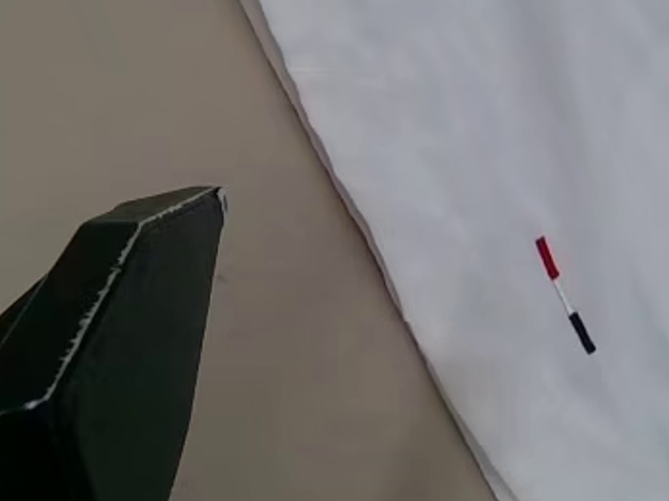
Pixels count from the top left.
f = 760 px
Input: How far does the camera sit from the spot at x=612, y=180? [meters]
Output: about 0.214 m
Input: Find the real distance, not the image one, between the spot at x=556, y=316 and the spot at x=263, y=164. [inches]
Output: about 3.5 in
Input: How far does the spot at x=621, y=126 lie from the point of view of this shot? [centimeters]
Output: about 22.0 cm
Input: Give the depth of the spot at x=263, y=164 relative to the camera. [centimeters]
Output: about 17.9 cm
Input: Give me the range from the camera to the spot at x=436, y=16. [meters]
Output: about 0.191 m
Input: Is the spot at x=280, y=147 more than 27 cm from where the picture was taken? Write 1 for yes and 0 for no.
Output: 0
